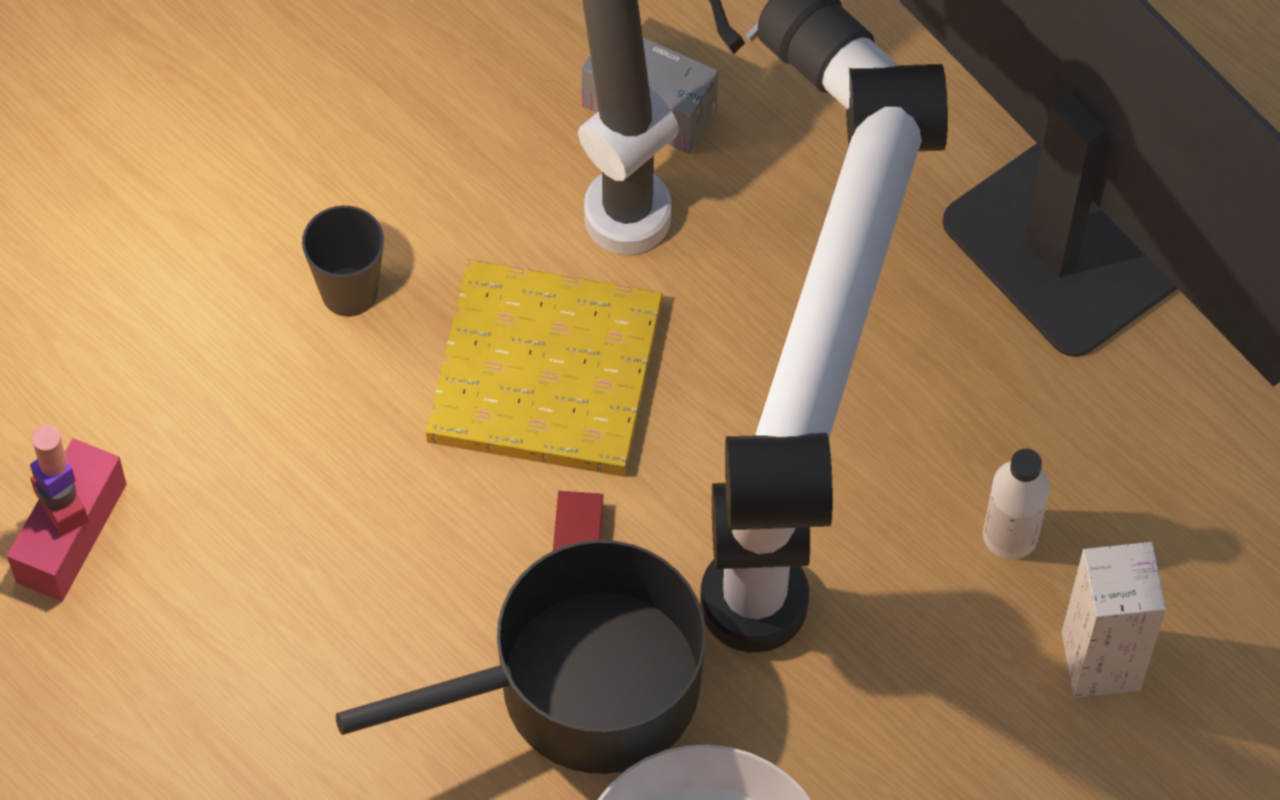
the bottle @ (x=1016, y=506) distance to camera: 3.7 metres
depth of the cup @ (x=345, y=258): 4.0 metres
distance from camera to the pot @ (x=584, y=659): 3.8 metres
